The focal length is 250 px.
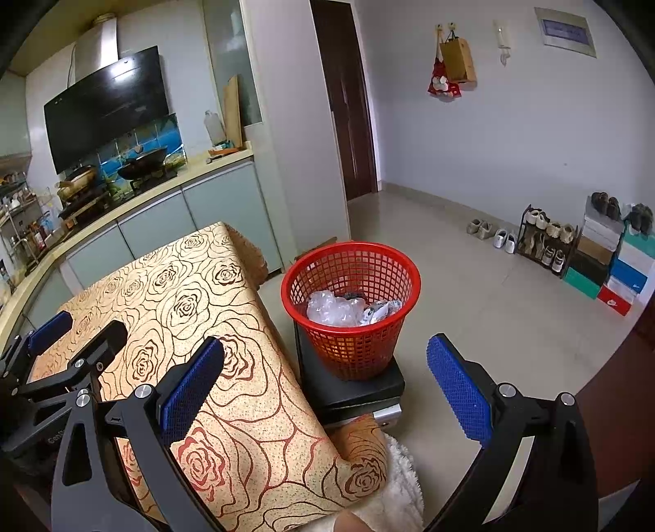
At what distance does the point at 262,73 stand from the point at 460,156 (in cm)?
153.7

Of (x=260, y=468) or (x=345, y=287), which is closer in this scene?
(x=260, y=468)

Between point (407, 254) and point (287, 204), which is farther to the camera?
point (407, 254)

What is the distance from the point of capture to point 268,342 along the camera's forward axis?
288 millimetres

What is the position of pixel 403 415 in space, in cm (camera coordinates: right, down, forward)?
(27.4, 51.5, 74.8)

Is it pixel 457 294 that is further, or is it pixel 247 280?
pixel 457 294

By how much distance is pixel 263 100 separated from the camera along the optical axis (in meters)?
0.796

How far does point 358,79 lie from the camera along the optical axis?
1.796 meters

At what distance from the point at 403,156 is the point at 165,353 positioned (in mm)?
2311

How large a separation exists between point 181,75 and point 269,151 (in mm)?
1031

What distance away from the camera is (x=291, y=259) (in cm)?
133.6

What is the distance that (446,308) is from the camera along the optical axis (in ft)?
3.672

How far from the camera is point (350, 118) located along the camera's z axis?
1968 mm

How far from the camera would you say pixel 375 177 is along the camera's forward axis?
2417 mm

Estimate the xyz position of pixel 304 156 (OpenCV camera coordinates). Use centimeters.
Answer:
(-9.0, -48.2, 100.3)

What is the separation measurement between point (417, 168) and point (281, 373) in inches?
86.77

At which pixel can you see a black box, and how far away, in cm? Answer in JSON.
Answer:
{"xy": [352, 389], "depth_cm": 41.0}

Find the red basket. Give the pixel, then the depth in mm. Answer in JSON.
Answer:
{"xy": [351, 304], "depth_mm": 360}

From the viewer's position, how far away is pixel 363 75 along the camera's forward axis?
1798 mm
